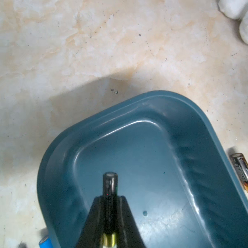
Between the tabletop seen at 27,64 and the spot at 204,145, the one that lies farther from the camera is the tabletop seen at 27,64.
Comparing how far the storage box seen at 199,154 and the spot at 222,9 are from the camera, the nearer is the storage box seen at 199,154.
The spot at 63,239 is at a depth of 0.119 meters.
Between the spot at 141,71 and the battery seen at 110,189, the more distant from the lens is the spot at 141,71.
